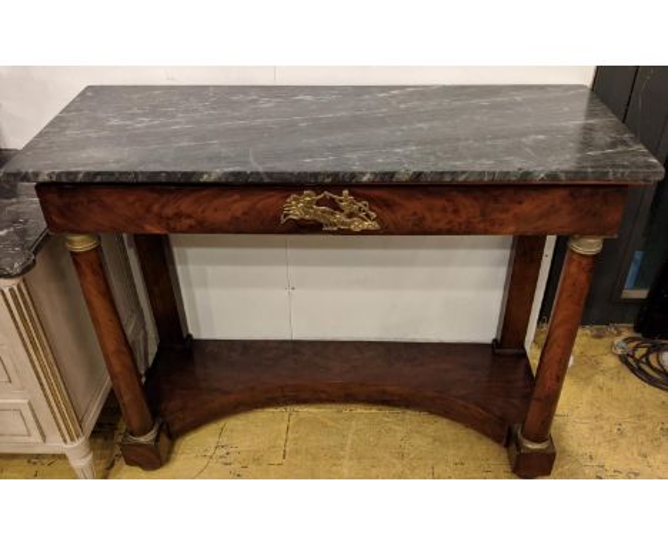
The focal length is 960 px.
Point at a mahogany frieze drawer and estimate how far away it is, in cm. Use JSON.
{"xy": [333, 209], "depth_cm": 192.1}
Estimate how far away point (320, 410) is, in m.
2.559
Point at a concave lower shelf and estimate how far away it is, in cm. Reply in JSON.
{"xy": [341, 380], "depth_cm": 249.5}
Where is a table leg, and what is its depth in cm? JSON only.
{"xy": [554, 363], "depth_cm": 214.9}
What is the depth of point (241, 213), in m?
1.941
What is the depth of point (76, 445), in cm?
224.0
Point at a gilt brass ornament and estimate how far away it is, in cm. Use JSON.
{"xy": [330, 214], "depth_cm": 192.3}
